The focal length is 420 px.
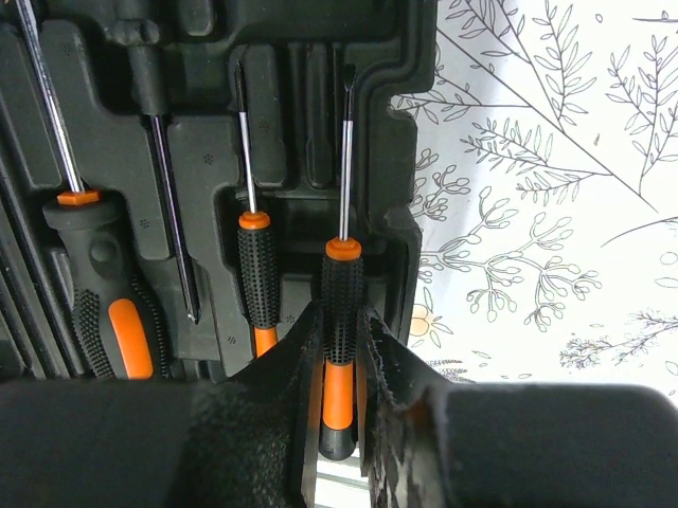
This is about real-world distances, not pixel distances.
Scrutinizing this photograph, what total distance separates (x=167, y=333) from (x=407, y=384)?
0.139 metres

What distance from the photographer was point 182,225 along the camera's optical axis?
0.147 metres

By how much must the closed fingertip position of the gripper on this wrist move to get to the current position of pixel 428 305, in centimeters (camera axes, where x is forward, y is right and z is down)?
(3.1, 3.8, 0.2)

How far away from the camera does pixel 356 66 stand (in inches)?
4.68

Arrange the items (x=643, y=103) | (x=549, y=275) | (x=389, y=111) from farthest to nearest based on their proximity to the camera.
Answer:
(x=549, y=275) → (x=643, y=103) → (x=389, y=111)

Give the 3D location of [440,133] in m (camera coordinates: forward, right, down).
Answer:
(0.148, 0.035, -0.045)

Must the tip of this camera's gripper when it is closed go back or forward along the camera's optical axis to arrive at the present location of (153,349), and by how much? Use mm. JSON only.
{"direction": "forward", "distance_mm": 24}

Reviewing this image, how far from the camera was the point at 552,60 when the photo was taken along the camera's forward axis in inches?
5.30

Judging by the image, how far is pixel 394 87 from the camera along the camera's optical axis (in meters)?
0.115

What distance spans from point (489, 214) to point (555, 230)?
0.027 m

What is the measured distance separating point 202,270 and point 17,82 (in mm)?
83

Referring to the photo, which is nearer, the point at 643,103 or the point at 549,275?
the point at 643,103

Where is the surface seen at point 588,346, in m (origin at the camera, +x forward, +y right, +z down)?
(0.182, 0.109, 0.039)

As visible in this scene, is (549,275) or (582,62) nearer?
(582,62)

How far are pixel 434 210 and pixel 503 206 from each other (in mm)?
26

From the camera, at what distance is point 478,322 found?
0.182 m

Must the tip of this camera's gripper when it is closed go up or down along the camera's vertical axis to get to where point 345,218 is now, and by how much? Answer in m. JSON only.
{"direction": "up", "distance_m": 0.031}

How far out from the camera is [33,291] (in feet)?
0.513

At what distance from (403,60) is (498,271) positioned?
0.095 metres

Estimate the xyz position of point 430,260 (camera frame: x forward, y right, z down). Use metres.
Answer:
(0.171, 0.036, 0.001)

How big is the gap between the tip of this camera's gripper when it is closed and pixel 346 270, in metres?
0.022

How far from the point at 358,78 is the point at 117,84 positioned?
7.9 cm

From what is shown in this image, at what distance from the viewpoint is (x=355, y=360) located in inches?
5.75

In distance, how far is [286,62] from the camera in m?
0.124

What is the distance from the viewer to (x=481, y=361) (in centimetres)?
19.1

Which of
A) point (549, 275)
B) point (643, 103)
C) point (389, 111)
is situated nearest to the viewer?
point (389, 111)
